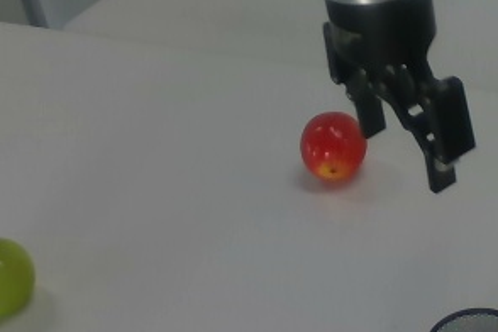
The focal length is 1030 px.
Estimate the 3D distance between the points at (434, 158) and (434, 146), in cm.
2.4
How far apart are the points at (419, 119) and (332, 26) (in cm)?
9.2
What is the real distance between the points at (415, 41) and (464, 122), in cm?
6.7
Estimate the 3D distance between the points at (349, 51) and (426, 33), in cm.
5.4
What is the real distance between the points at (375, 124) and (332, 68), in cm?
5.9
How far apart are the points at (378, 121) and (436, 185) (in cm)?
9.4
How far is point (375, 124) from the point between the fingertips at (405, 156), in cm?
4.4
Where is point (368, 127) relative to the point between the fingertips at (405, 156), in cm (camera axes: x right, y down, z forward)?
-2.9, -2.3, 2.4
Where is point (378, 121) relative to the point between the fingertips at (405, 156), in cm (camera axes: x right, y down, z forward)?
-2.1, -2.8, 2.7
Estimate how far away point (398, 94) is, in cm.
73.5
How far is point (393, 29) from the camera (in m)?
0.690
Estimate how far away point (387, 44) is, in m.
0.696
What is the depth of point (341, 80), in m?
0.816
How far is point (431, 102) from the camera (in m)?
0.696
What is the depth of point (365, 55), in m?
0.703
